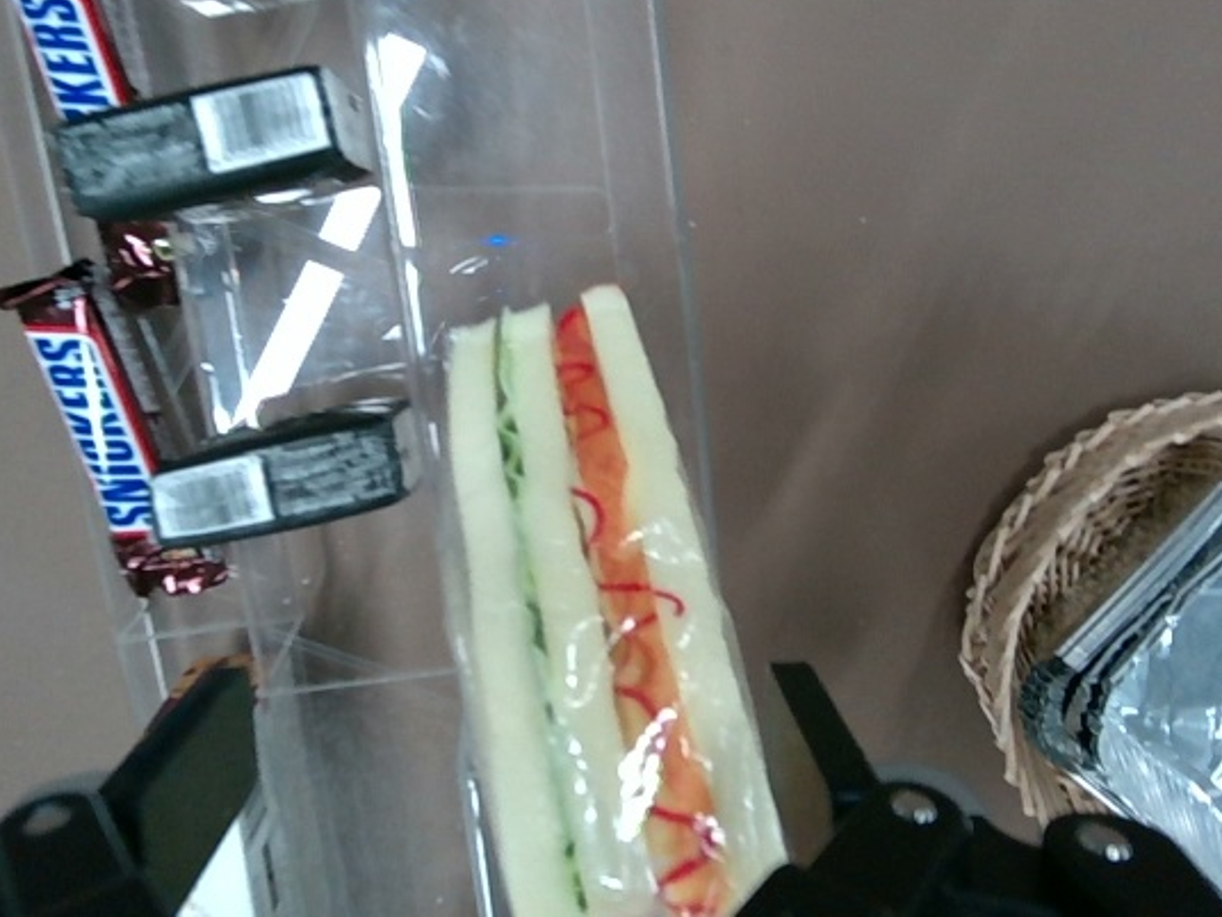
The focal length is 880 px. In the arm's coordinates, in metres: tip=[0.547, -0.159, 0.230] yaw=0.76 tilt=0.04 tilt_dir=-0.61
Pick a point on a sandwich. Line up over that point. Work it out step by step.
Sandwich: at (621, 767)
Spot straight below the gripper: (525, 606)
Gap right in the picture ~ 0.018 m
Gap up in the picture ~ -0.021 m
Picture right, in the arm's axes = (cos(yaw), sin(yaw)) = (cos(0.76), sin(0.76)) = (0.725, 0.689)
Picture up, in the arm's axes = (-sin(yaw), cos(yaw)) = (-0.689, 0.725)
Move = gap right * picture right + gap up * picture up = 0.018 * (0.725, 0.689) + (-0.021) * (-0.689, 0.725) = (0.028, -0.003) m
Goal = tip + move = (0.547, -0.159) + (0.028, -0.003) = (0.575, -0.162) m
Length of the move = sqrt(0.028**2 + (-0.003)**2) = 0.028 m
Already lined up (within 0.02 m)? 0.028 >= 0.02, so no
